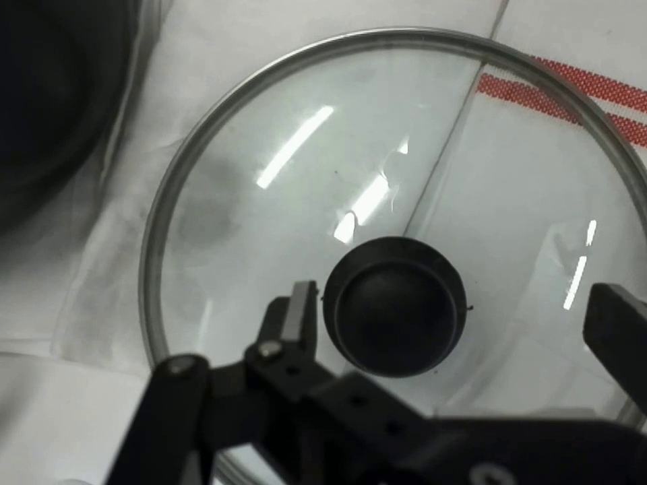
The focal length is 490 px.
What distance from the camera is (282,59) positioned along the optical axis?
0.776 feet

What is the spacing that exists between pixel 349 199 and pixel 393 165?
27mm

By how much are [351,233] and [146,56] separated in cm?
13.3

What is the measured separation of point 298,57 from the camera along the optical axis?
0.238 meters

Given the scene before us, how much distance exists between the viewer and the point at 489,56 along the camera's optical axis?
0.223 metres

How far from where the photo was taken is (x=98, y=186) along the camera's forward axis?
0.257 meters

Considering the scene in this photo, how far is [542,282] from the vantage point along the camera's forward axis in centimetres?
22.7

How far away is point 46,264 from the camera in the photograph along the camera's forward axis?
264mm

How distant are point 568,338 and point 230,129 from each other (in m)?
0.191

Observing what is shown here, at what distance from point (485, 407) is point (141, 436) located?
0.618 ft

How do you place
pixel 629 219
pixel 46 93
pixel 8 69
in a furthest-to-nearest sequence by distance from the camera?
pixel 629 219 → pixel 46 93 → pixel 8 69

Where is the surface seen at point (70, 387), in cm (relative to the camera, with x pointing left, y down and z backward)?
(13.3, 7.7, -27.1)

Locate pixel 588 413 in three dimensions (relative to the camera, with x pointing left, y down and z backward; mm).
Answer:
(-124, 81, -224)

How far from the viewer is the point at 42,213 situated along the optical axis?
0.854ft

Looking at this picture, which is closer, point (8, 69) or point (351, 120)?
point (8, 69)

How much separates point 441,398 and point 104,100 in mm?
211

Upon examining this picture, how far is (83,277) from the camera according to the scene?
0.850 ft

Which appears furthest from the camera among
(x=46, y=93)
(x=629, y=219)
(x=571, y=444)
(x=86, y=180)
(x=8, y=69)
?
(x=86, y=180)

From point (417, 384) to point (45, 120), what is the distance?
0.197m

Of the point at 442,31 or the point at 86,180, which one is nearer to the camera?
the point at 442,31

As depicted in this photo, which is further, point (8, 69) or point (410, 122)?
point (410, 122)

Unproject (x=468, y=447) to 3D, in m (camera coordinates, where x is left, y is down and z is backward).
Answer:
(-0.023, 0.032, -0.076)

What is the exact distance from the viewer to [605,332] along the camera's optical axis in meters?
0.145
